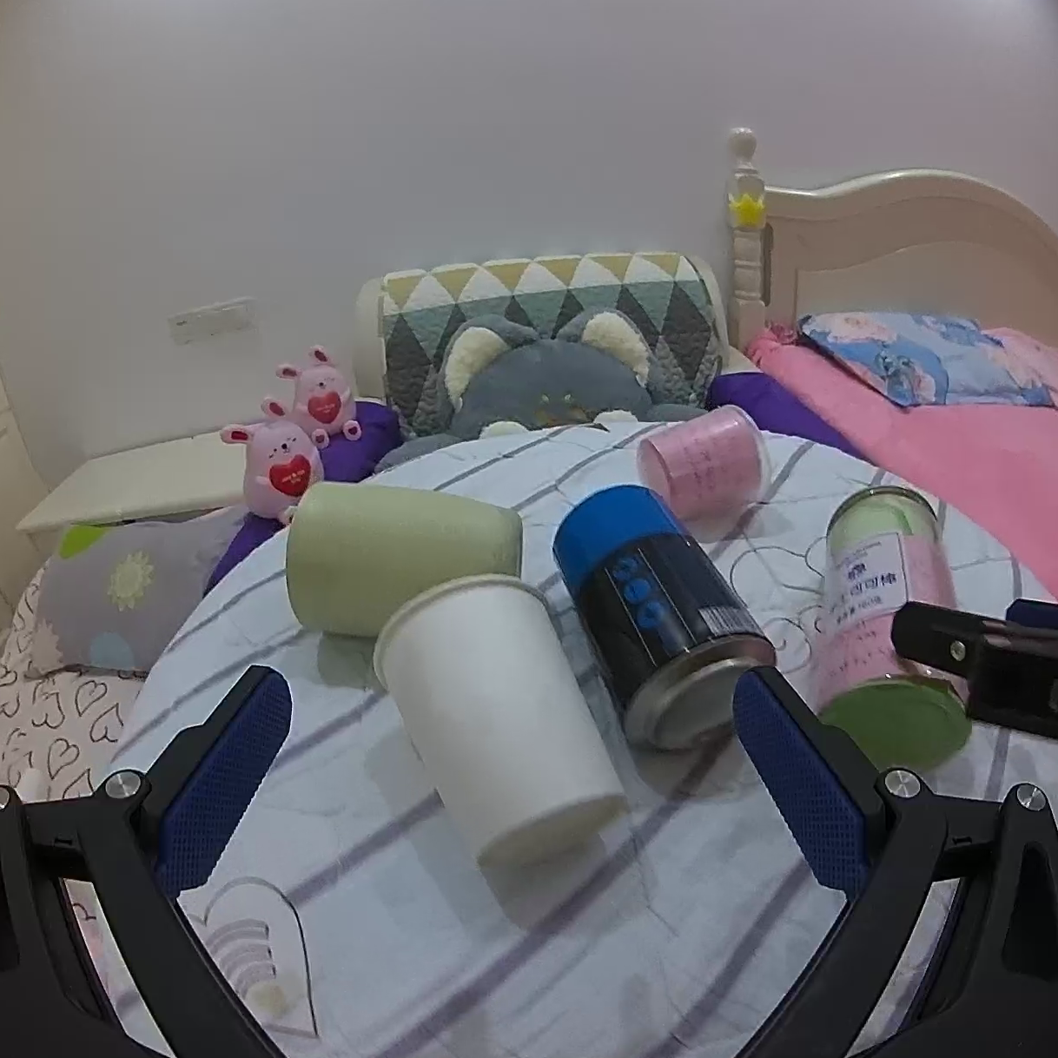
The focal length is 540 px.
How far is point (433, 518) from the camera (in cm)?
24.2
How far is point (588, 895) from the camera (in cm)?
14.6
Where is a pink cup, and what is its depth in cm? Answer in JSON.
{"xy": [705, 466], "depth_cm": 30.2}
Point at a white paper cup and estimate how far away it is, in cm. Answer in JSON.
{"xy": [469, 658], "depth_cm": 16.9}
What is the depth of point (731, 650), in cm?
16.9
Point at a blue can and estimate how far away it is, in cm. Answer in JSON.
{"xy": [672, 635], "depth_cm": 17.6}
